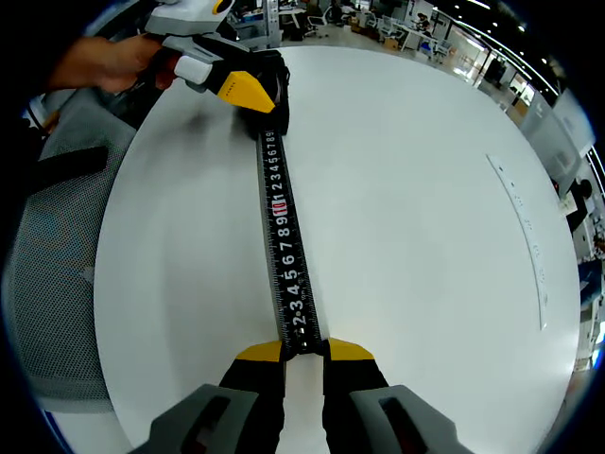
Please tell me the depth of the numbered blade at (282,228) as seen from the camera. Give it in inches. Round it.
5 in

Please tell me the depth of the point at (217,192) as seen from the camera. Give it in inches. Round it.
7 in

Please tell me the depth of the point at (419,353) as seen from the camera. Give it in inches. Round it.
5 in

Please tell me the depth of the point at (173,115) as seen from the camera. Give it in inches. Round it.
9 in

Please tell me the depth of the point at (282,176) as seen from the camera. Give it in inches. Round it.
6 in

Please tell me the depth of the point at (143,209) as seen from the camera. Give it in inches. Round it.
6 in

